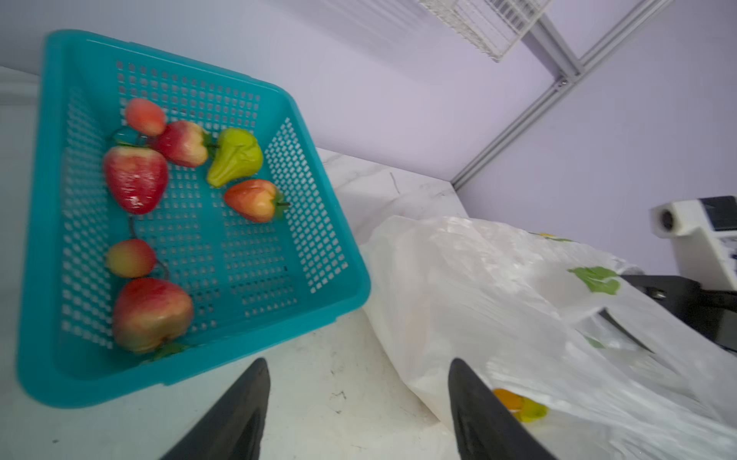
Prompt: Starting from the teal lattice basket at (x=272, y=278), which way in the image do you go to reach the glossy red fruit at (x=180, y=142): up or down? Answer in JSON.
Response: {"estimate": "up"}

Prompt: Compared with the teal lattice basket at (x=272, y=278), is the gripper farther left? Answer in JSON.
Response: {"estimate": false}

Prompt: Should the glossy red fruit at (x=180, y=142) be slid right or left to be centred horizontally, assuming the camera doesn't move? Answer in JSON.
Response: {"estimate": "right"}

